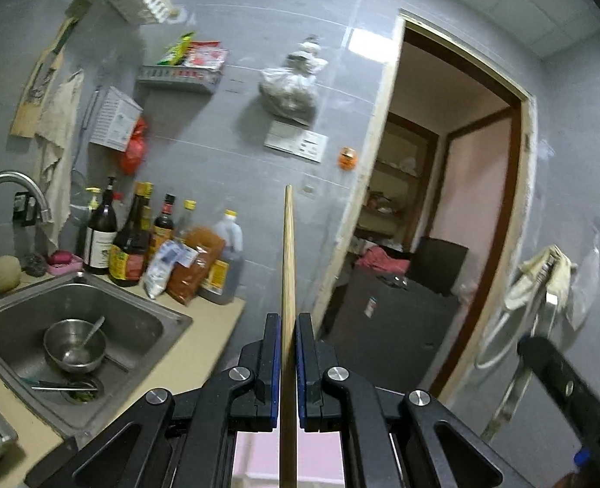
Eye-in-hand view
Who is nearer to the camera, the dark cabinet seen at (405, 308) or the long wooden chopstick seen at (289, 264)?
the long wooden chopstick
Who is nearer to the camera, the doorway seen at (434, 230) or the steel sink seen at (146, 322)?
the steel sink
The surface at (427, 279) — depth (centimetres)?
around 149 centimetres
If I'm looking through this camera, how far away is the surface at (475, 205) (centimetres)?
around 136 centimetres
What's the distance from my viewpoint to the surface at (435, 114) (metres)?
around 1.91 metres
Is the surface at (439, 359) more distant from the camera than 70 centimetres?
yes
